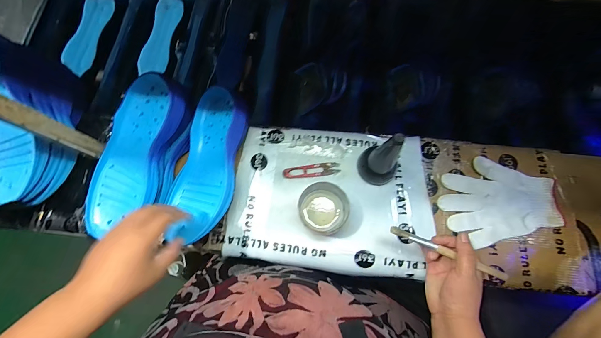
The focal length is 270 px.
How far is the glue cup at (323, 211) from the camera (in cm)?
45.2
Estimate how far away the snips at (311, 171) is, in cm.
49.6
